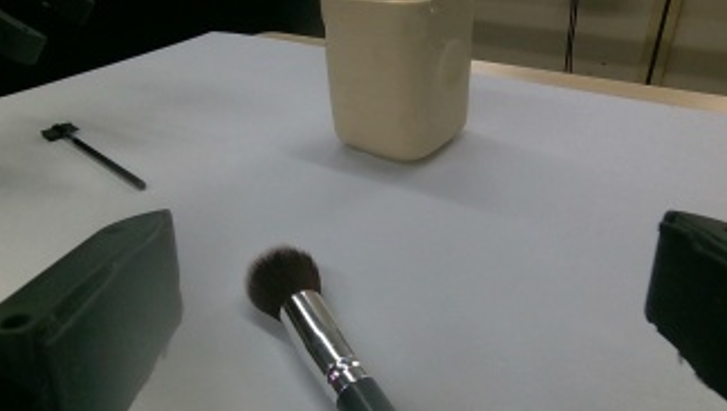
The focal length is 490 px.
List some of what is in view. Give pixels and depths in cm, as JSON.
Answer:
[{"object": "cream square ceramic cup", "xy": [400, 64], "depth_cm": 29.2}, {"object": "brush", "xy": [326, 353], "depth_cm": 18.7}]

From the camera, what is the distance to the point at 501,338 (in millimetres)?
207

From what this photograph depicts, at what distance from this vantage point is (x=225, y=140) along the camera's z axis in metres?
0.392

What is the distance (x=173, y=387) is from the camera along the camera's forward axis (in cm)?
19.8

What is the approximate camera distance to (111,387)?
0.224 feet

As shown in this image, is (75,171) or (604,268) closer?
(604,268)

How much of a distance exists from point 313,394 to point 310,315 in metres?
0.030

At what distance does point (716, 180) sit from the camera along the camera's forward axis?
0.963ft

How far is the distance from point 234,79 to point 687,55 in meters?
1.276

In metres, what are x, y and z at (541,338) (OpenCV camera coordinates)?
(0.075, 0.056, 0.206)

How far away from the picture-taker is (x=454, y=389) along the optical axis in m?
0.189

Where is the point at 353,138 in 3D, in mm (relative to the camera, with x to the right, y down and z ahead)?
(-7, -49, 351)

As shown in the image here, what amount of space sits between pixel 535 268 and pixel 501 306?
0.110 feet

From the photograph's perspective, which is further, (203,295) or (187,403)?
(203,295)

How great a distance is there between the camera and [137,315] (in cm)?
7.5

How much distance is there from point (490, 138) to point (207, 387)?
259mm

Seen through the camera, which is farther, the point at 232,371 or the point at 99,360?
the point at 232,371

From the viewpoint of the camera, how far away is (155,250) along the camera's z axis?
0.258 ft
